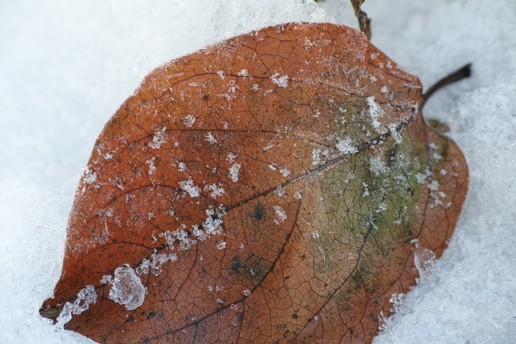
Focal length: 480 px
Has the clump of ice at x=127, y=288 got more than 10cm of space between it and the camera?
no
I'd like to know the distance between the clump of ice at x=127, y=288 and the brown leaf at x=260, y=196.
approx. 2.7cm
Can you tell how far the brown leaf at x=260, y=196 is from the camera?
approx. 8.2cm
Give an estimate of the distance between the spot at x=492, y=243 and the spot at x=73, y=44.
approx. 10.3cm
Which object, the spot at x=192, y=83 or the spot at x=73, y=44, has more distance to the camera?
the spot at x=73, y=44
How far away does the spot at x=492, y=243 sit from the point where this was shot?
approx. 9.5cm
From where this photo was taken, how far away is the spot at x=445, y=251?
approx. 9.7cm
